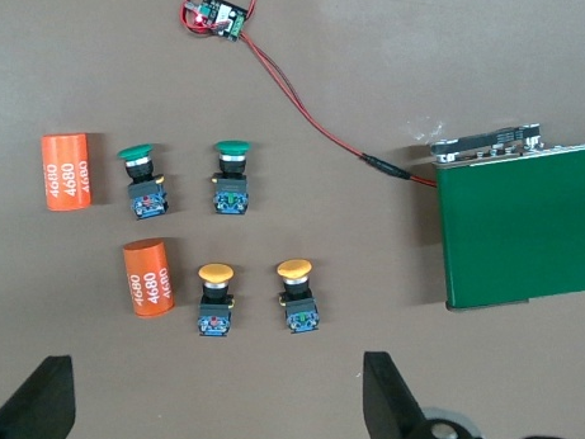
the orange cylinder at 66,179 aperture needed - 44 mm
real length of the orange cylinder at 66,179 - 80 mm
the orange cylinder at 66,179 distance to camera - 521 mm
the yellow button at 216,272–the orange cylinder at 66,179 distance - 192 mm
